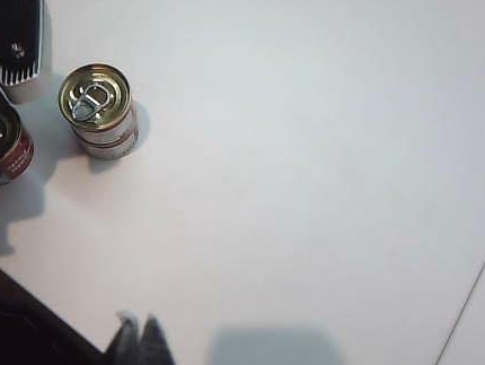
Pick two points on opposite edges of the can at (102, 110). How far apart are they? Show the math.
Actual size ≈ 4.9 cm
Edges: (71, 126), (131, 96)
Size in the image = √((131 − 71)² + (126 − 96)²) = 67 px
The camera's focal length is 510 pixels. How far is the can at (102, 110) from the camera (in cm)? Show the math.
Distance = focal length × actual size ÷ size in the image = 510 × 4.9 ÷ 67 = 37.3 cm
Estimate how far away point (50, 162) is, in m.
0.439
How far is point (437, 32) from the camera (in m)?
0.500
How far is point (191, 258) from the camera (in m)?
0.411
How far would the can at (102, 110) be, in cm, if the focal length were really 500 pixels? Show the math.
Distance = focal length × actual size ÷ size in the image = 500 × 4.9 ÷ 67 = 36.6 cm
